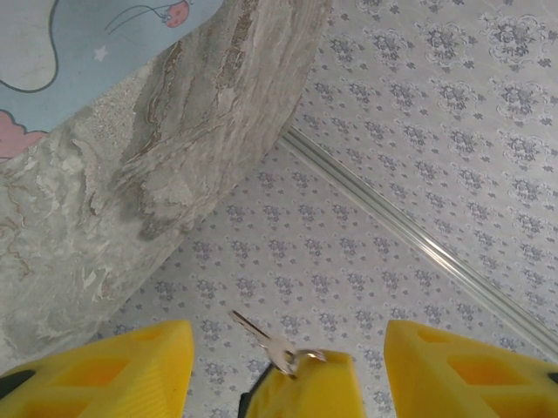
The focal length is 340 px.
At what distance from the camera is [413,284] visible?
32.89 inches

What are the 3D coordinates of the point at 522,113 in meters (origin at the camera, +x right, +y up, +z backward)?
(0.338, 0.136, -0.478)

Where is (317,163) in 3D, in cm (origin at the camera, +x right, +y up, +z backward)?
(8.8, 11.8, -87.6)

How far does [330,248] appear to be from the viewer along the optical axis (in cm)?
82.8

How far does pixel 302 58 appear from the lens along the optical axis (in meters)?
0.551

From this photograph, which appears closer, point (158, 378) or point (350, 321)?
point (158, 378)

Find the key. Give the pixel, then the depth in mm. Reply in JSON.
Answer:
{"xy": [270, 344], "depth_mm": 153}

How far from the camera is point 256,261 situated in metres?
0.788

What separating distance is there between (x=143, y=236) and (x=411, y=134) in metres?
0.500

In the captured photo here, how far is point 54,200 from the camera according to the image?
279 millimetres

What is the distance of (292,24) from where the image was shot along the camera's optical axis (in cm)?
43.2

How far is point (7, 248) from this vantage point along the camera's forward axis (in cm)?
27.0

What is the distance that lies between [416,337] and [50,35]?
0.133 meters

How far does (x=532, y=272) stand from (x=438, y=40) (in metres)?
0.532

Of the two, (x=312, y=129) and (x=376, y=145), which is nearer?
(x=376, y=145)

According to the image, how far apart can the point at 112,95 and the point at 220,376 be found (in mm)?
619

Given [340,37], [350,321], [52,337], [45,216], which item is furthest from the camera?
[350,321]

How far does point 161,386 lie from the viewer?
7.2cm
